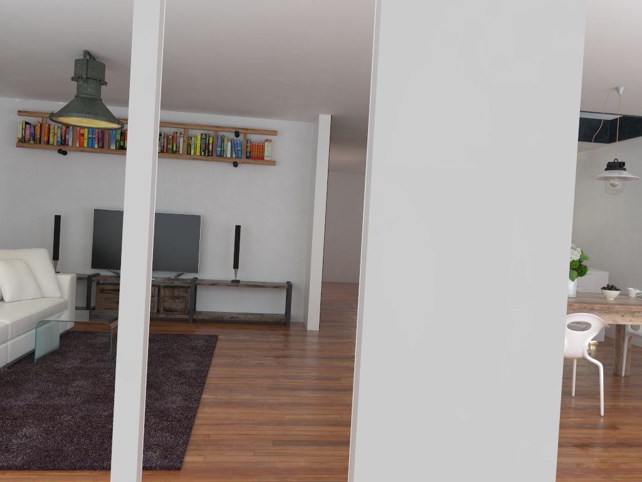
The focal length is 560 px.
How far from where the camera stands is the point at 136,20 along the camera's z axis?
1898 mm

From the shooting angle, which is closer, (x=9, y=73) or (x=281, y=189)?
(x=9, y=73)

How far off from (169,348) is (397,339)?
3481mm

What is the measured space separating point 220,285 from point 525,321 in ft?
15.9

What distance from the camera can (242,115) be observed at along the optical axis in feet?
22.1

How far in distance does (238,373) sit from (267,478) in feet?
6.13

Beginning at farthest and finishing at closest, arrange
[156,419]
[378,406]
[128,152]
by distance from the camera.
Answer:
[156,419] → [378,406] → [128,152]

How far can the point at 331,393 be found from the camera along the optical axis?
13.2ft

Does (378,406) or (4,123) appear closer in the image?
(378,406)

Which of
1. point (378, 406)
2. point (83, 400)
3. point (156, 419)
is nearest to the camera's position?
point (378, 406)

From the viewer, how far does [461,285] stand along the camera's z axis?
6.80ft

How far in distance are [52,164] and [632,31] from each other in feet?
19.7

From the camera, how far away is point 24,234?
6.57m

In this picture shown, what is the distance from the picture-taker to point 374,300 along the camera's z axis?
6.66ft

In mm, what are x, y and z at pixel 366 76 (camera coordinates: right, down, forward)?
(390, -1408, 4774)

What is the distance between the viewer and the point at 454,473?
6.85 ft

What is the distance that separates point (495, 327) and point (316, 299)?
447cm

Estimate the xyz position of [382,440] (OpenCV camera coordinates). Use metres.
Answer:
(0.23, 0.73, 2.05)

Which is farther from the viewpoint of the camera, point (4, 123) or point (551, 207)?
point (4, 123)

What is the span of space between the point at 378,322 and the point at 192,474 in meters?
1.27

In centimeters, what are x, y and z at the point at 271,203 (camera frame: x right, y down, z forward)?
(-61, -47, 693)

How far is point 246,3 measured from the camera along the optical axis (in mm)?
3339

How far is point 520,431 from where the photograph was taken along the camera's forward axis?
2.12 meters
